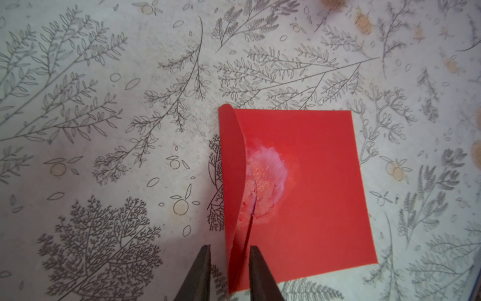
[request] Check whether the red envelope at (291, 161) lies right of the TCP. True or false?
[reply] true
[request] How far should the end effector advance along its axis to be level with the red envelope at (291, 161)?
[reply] 4 cm
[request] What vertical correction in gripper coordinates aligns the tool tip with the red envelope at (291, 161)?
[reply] up 3 cm
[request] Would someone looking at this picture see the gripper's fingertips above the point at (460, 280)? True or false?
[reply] true
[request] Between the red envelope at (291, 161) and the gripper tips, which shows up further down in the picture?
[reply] the gripper tips
